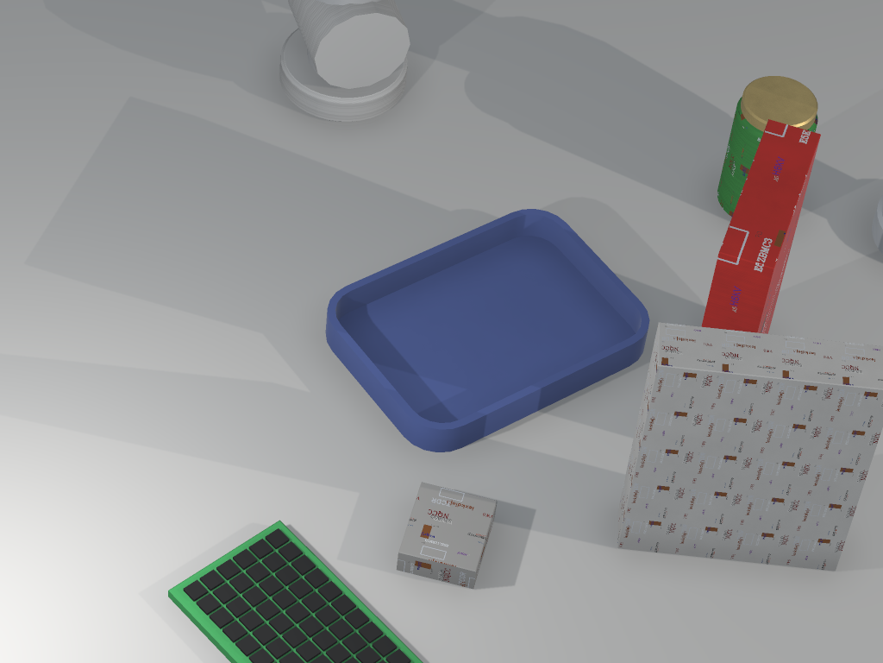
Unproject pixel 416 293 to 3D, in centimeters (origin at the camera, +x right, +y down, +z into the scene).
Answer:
(-2.5, -3.8, 259.9)

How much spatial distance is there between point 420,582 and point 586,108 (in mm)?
674

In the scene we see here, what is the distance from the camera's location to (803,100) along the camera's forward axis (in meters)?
2.62

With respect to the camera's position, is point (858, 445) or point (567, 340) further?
point (567, 340)

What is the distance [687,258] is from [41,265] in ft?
2.18

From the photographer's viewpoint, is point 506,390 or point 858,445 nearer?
point 858,445

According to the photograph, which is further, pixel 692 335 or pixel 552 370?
pixel 552 370

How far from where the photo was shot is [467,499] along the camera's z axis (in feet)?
7.86

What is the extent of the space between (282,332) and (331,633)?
0.37 m

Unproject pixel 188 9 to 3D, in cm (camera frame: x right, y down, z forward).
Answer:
(-28.2, -35.8, 286.1)

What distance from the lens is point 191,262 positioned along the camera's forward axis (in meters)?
2.61

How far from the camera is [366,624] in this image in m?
2.31

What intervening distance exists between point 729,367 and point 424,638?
0.38 m

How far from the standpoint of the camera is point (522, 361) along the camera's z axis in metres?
2.55

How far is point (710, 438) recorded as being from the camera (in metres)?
2.28

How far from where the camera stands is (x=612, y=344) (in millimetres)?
2575

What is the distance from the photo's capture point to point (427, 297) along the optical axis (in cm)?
259.7
